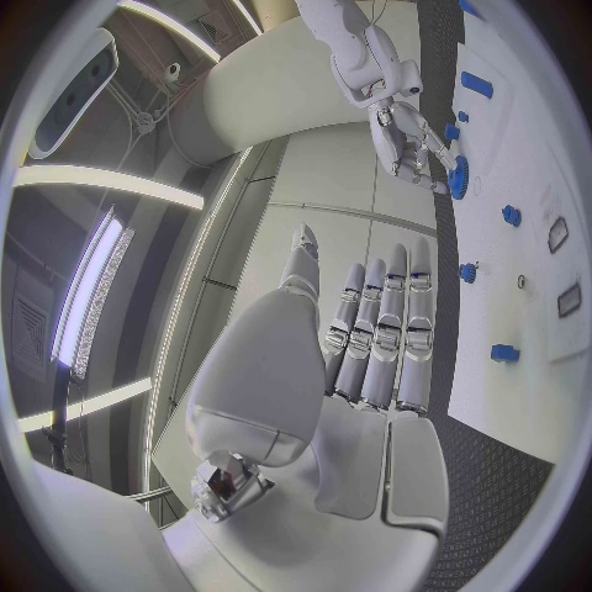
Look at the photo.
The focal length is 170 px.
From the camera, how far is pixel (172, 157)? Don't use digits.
four feet

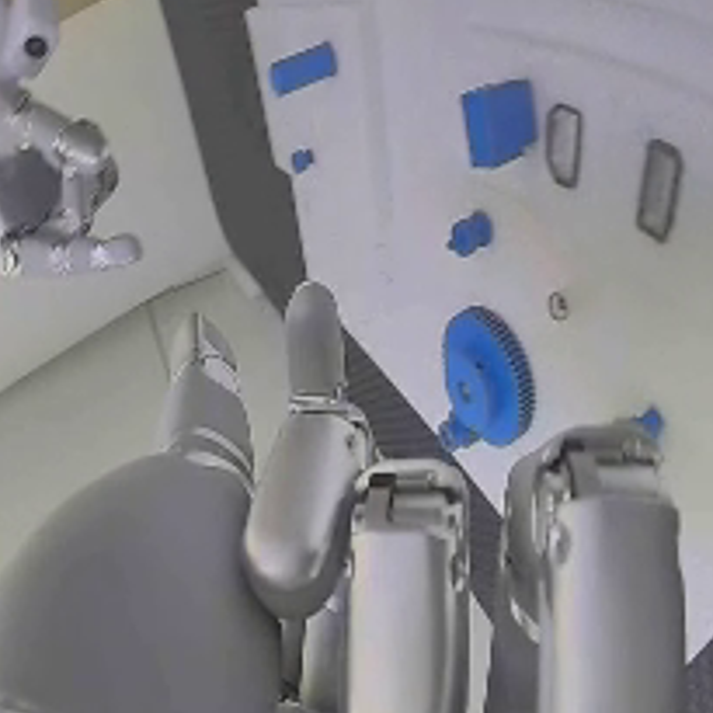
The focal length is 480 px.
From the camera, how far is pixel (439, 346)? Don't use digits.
one foot

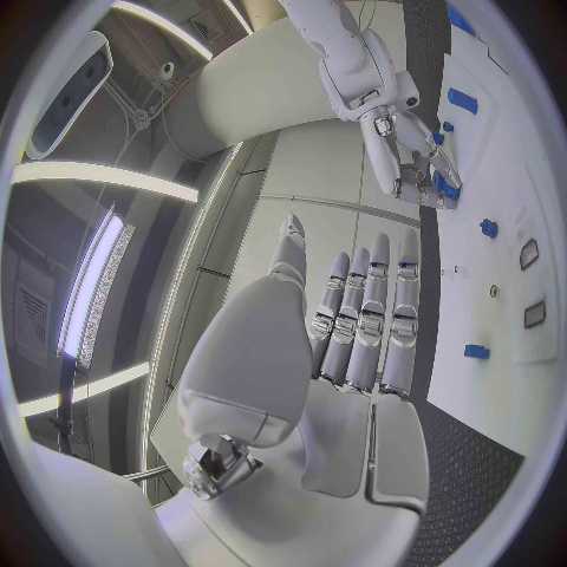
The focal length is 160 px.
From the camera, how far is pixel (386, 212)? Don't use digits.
three feet

